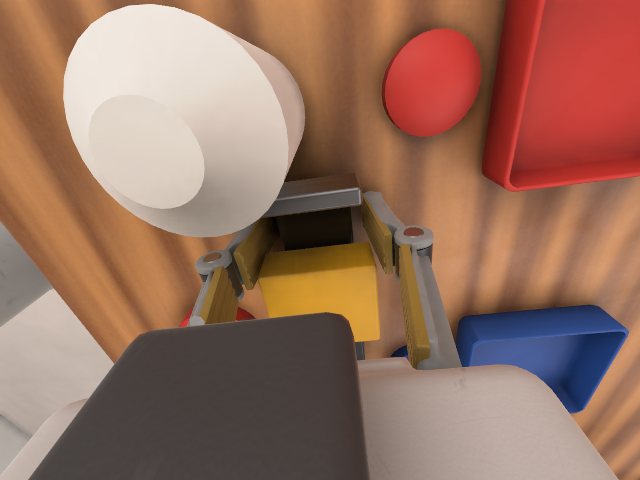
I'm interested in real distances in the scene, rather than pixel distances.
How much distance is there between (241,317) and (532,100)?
0.784ft

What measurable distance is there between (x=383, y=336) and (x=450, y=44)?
21.3cm

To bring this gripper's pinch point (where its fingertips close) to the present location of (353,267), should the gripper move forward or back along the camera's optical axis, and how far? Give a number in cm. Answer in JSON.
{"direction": "back", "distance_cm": 3.4}

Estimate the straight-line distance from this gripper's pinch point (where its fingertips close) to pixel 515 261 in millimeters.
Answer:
153

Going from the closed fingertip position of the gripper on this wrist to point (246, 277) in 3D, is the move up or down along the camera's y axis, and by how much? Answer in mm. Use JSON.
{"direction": "down", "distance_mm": 27}

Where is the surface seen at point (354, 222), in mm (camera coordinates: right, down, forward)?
(24, -12, 190)

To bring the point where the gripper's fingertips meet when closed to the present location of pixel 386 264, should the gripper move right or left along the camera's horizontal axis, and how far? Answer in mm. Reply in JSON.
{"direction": "right", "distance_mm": 35}

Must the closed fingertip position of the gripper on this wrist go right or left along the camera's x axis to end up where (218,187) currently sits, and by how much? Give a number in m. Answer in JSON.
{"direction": "left", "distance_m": 0.026}

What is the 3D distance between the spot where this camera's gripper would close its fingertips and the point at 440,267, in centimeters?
10.4

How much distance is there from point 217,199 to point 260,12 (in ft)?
0.371

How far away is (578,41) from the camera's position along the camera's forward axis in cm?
13.5

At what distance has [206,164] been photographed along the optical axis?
6.9cm

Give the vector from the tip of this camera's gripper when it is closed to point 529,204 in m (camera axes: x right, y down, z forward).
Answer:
(0.141, -0.016, 0.009)

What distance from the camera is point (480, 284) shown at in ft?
0.706

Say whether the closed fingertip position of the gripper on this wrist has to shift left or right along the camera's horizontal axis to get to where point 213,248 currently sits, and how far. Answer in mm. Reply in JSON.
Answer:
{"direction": "left", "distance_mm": 76}

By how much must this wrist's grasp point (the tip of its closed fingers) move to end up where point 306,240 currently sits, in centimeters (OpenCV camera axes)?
(-0.6, 0.8, -0.2)

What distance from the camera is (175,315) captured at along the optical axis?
9.30 inches

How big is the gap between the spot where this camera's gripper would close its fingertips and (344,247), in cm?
2.7

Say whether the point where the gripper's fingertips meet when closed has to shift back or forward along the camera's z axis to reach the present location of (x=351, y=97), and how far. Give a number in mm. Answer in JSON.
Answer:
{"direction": "back", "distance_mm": 21}

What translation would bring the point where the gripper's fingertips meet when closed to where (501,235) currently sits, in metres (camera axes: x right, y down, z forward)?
(0.130, 0.005, 0.021)
